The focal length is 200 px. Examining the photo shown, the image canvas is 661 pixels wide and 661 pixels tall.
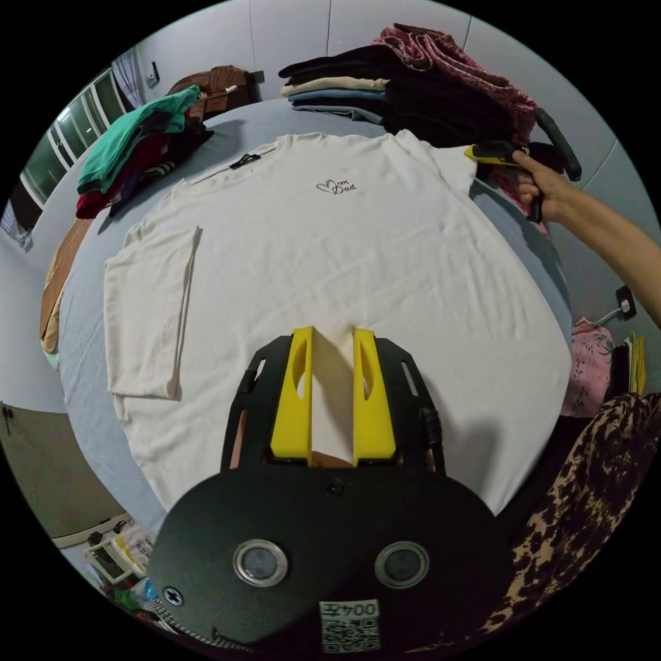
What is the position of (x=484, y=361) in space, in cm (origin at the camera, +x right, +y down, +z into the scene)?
(18.3, 3.5, 18.8)

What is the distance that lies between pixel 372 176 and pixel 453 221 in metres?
0.151

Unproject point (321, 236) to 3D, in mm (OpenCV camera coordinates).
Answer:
(-11, -115, 225)

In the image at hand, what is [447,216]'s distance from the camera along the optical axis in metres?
0.247

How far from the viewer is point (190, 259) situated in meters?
0.213

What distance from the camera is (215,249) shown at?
21.8 cm

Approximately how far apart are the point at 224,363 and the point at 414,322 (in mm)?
203

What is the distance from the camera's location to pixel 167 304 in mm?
196

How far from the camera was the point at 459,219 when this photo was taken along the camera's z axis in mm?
248

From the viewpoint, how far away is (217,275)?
0.208 m

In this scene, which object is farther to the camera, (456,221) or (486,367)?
(456,221)

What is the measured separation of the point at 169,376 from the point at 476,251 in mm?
439

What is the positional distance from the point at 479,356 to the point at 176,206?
1.720ft

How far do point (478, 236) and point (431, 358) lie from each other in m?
0.231

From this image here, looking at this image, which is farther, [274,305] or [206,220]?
[206,220]

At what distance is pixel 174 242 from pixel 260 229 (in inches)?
5.67

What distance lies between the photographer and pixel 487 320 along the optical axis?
20.3cm

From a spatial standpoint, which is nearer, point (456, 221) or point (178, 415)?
point (178, 415)

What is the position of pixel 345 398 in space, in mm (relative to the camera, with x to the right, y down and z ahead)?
(14, 64, 177)

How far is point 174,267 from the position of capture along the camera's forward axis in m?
0.211

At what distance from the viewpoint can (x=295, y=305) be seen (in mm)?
200
